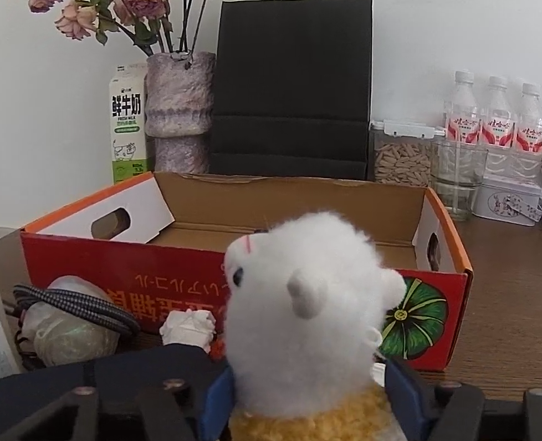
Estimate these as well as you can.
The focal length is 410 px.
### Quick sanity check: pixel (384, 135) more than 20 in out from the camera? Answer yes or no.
Yes

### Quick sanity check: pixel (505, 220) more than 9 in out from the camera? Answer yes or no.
Yes

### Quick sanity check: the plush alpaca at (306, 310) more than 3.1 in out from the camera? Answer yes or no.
Yes

